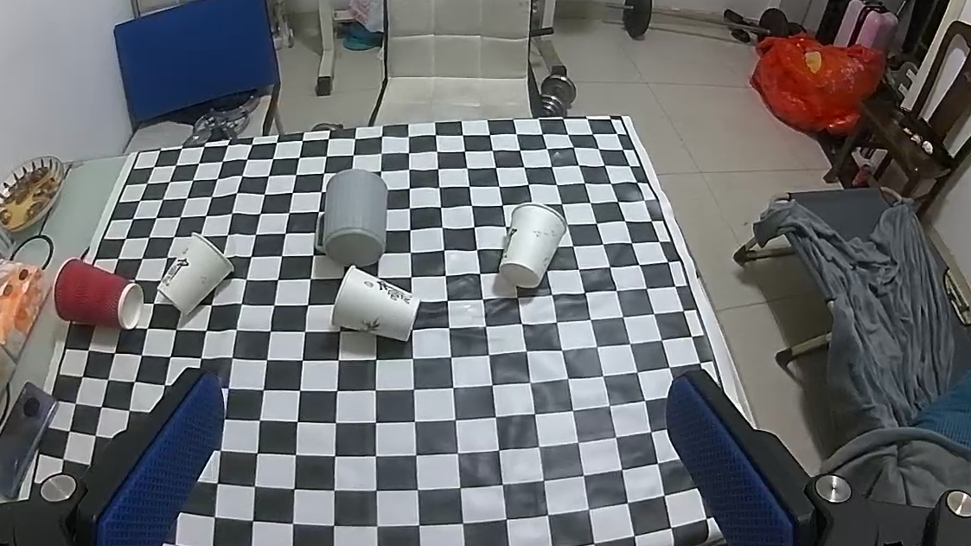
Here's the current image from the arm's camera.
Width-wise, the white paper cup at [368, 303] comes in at 6.0 cm.
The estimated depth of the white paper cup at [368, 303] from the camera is 59.1 cm.
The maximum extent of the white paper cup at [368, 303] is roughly 9.0 cm.
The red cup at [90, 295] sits 57.0 cm from the camera.
